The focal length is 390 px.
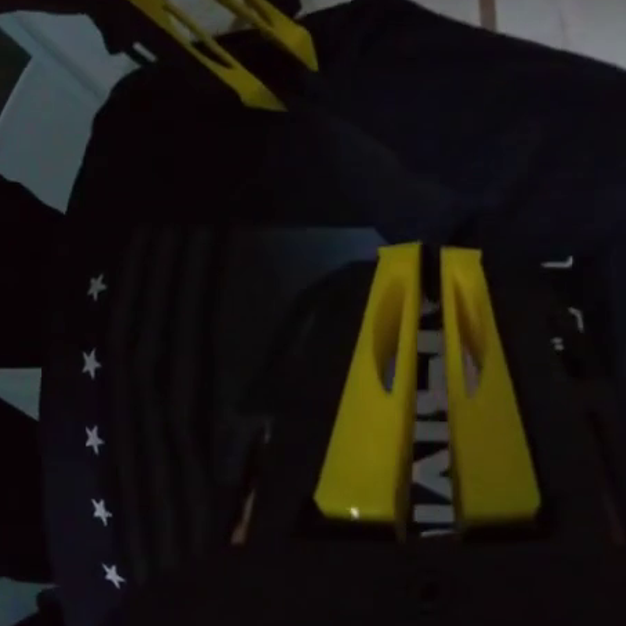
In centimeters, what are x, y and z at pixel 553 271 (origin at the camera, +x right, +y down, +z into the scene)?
(15.3, -2.7, 21.4)

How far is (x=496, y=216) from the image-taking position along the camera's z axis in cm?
22.6

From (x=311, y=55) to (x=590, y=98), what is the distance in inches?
9.03

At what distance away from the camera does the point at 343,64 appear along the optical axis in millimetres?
282

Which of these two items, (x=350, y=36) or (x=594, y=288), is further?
(x=350, y=36)

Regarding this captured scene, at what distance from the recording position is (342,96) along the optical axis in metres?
0.276

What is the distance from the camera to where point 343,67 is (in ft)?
0.922

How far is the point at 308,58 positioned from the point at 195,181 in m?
0.136

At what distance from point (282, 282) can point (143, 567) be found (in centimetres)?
28.1

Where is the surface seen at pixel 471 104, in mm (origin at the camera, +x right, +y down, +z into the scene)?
(107, -154, 240)

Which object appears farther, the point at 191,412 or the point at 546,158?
the point at 191,412

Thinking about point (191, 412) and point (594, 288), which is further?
point (191, 412)

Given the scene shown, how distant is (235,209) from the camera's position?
291 millimetres

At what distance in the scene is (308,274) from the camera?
0.263m

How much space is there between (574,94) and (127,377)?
0.415m

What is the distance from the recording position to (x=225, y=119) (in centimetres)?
30.7

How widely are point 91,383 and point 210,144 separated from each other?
0.224 m

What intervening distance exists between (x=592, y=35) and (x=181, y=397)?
18.50 inches

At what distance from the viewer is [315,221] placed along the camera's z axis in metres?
0.266

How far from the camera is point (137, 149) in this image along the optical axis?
0.337m

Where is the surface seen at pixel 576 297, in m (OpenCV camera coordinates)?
(0.166, -0.010, 0.206)
